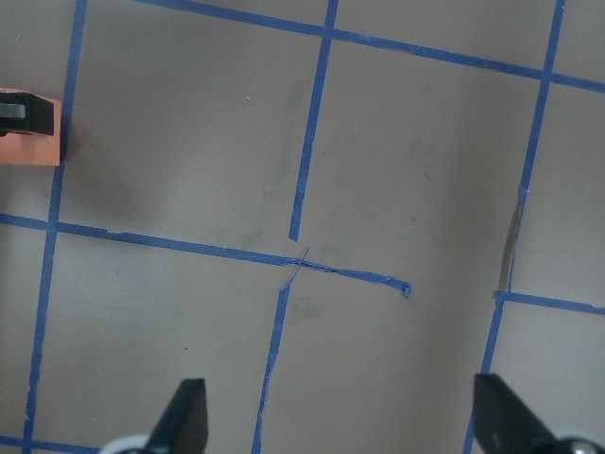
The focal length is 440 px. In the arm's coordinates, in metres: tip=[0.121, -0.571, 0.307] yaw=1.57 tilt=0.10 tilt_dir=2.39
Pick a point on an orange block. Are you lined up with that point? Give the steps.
Orange block: pixel (20, 148)
Going straight down, the gripper lands at: (297, 270)
Offset right in the image ~ -0.263 m
Offset up in the image ~ 0.127 m
Image right, in the arm's axes = (cos(yaw), sin(yaw)) = (cos(1.57), sin(1.57)) = (0.001, 1.000)
Image up, in the arm's axes = (-sin(yaw), cos(yaw)) = (-1.000, 0.001)
Move = offset right * image right + offset up * image up = -0.263 * (0.001, 1.000) + 0.127 * (-1.000, 0.001) = (-0.127, -0.263) m
Target = tip + move = (0.121, -0.571) + (-0.127, -0.263) = (-0.006, -0.834) m
Length of the move = sqrt((-0.127)**2 + (-0.263)**2) = 0.292 m
Lined up (within 0.02 m)? 0.292 >= 0.02, so no
